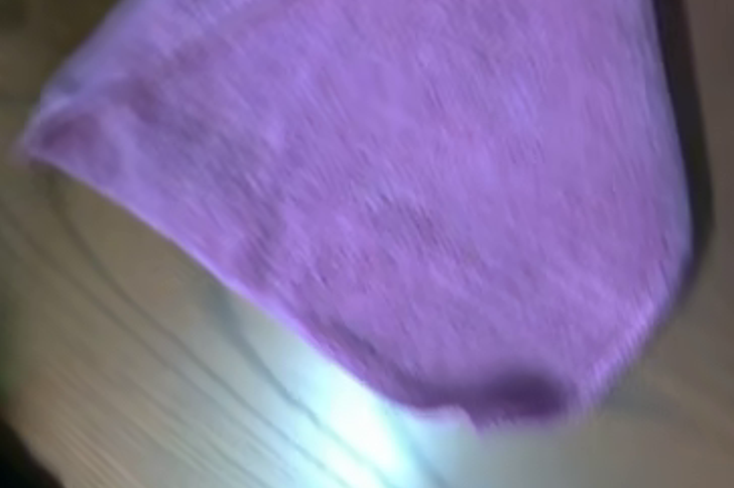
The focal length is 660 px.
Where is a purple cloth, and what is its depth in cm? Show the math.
Pixel: (420, 186)
Opposite edges: (105, 194), (708, 194)
Apparent size = 708 − 105 = 603 px
Physical size ≈ 24.1 cm
Depth = focal length × physical size / apparent size = 660 × 24.1 / 603 = 26.4 cm
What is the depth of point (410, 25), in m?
0.233
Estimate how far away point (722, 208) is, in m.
0.194
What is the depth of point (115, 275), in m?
0.322
